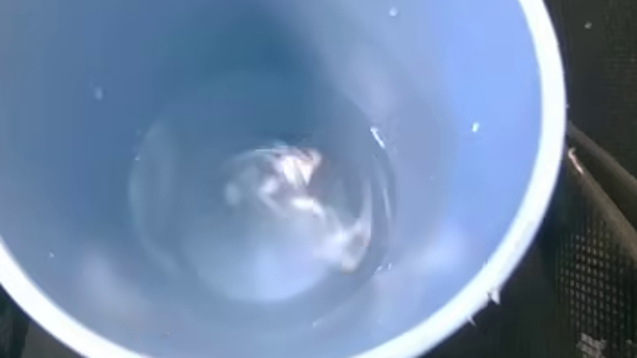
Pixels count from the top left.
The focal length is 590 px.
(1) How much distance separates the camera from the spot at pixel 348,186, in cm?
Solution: Looks like 15.1 centimeters.
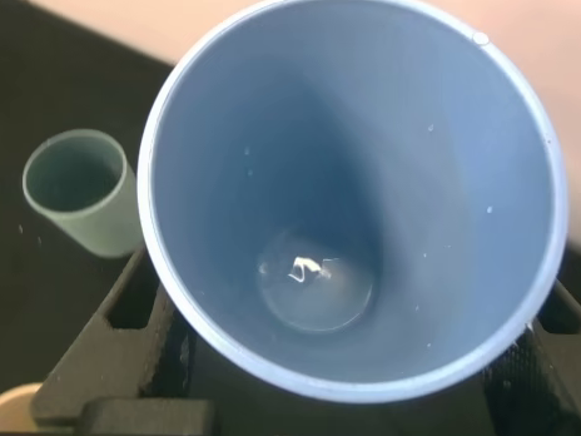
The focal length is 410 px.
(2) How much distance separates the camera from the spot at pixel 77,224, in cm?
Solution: Looks like 29.6 centimeters.
